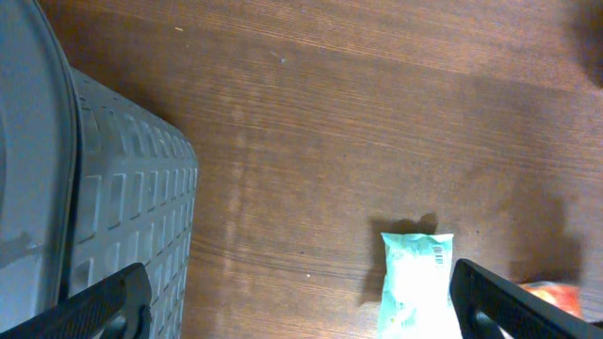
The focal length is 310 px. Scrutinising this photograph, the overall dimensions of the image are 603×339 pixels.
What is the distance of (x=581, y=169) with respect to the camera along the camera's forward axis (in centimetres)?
36.7

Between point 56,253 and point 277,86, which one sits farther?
point 277,86

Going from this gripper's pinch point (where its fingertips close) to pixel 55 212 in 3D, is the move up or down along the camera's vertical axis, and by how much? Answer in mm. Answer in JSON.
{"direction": "up", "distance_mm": 22}

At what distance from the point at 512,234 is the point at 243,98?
0.364 m

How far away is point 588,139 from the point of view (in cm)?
36.6

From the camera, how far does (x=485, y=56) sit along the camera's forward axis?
1.189 ft

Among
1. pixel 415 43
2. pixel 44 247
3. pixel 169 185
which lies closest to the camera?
pixel 44 247

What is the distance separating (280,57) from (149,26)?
0.161m

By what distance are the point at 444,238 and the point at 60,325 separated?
0.361 meters

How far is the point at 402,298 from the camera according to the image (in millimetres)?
339

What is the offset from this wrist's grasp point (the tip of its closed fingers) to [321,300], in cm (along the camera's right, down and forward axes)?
(2.3, 12.6, 27.7)

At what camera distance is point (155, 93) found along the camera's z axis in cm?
36.3

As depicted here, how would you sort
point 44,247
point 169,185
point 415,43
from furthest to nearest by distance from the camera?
point 415,43 → point 169,185 → point 44,247

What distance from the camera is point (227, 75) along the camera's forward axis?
0.363 meters

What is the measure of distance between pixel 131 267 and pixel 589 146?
0.487 metres

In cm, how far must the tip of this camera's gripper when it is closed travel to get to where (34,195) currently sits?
7.7

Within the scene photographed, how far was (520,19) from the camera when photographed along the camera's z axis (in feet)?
1.185

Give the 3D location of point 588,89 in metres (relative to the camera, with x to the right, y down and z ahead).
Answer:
(0.342, -0.096, 0.364)

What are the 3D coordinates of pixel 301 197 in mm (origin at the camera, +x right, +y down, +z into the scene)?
(-3, 33, 367)

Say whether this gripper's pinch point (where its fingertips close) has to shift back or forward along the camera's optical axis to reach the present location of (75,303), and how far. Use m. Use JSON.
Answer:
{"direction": "back", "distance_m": 0.029}

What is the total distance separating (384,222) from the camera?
36.8 centimetres

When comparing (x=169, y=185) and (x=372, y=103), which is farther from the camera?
(x=372, y=103)

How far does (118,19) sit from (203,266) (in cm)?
31.3

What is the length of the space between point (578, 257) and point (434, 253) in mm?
196

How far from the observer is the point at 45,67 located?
7.9cm

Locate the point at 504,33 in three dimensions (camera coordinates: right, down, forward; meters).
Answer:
(0.240, -0.163, 0.362)

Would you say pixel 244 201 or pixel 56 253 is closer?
pixel 56 253
